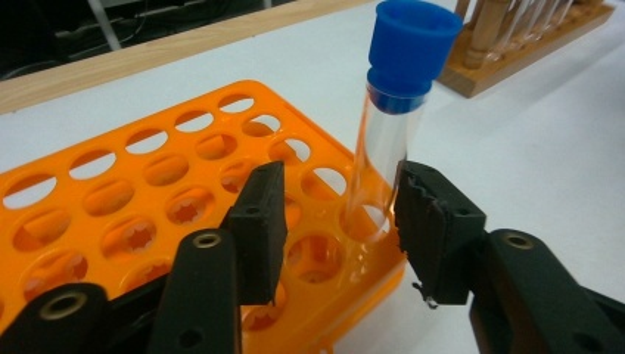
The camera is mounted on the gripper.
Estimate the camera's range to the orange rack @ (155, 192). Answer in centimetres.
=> Estimated at 12.0 centimetres.
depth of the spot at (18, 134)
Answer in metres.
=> Looks like 0.213 metres.
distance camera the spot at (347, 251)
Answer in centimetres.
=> Roughly 10.4 centimetres.
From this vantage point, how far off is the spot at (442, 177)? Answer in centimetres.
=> Depth: 8.7 centimetres.
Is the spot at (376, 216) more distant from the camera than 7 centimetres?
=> Yes
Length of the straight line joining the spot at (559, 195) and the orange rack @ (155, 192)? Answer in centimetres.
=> Roughly 21.0 centimetres.
